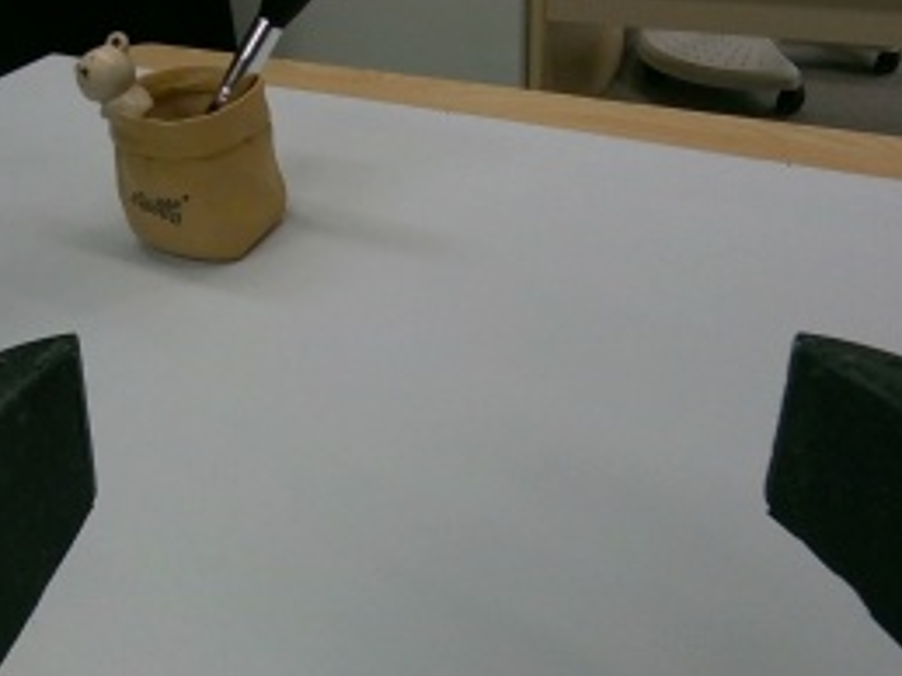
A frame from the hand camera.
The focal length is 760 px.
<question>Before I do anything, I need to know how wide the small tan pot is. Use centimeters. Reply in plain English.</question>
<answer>The width across the small tan pot works out to 7.3 centimetres.</answer>
